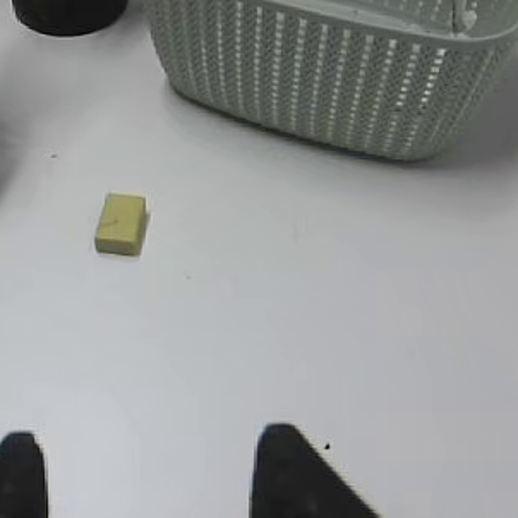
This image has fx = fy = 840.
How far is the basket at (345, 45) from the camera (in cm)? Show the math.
Real span ≈ 18.0 cm
Edge pixels: (156, 52), (510, 52)
Span in pixels = 510 − 156 = 354 px
Distance = focal length × real span / span in pixels = 840 × 18.0 / 354 = 42.7 cm
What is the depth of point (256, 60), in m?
0.428
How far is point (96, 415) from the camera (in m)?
0.370
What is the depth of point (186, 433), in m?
0.363
